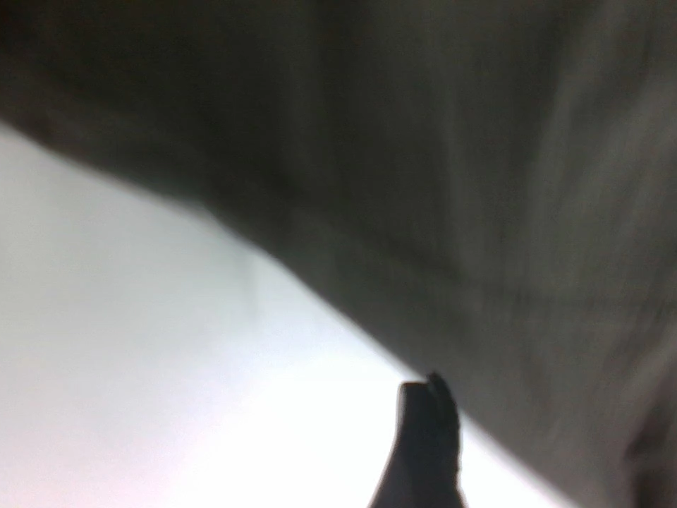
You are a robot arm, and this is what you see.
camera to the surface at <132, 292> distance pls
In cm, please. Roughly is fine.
about 15 centimetres
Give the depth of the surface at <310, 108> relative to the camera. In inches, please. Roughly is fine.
about 6 inches
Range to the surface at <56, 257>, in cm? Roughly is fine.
about 14 centimetres
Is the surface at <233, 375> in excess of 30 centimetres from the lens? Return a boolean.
false
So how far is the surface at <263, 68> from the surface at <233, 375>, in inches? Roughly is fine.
about 3 inches
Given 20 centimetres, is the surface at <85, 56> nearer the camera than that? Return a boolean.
true
